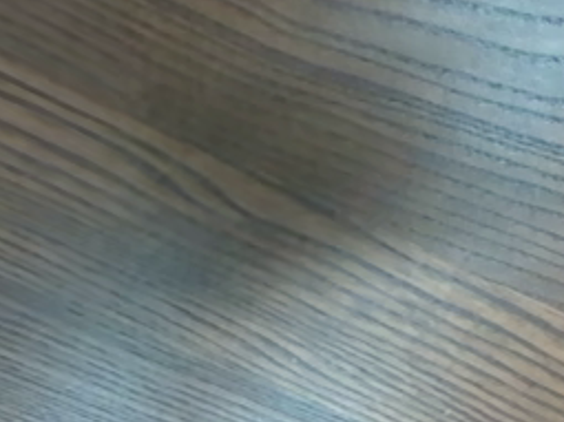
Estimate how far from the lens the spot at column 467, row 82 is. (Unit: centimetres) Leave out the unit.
23.3
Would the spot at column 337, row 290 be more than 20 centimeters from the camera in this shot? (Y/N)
Y
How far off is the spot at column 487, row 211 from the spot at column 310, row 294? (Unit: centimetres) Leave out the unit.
6.9
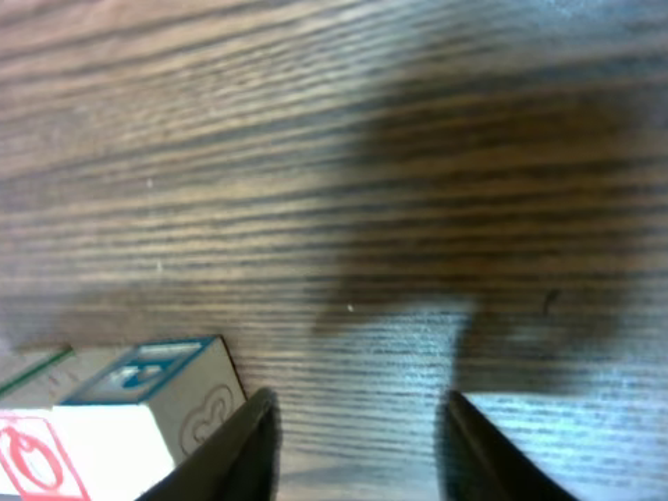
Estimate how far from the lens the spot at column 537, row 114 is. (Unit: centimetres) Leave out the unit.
7.8
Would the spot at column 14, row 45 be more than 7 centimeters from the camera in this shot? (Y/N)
Y
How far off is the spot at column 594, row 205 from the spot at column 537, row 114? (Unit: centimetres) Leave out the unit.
2.0
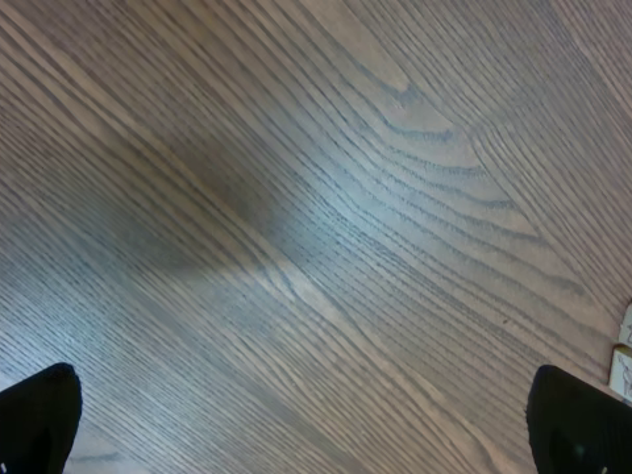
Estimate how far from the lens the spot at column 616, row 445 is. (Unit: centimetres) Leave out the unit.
6.7
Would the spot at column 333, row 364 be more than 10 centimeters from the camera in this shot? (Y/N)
Y
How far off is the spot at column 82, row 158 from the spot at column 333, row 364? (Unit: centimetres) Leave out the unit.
19.1
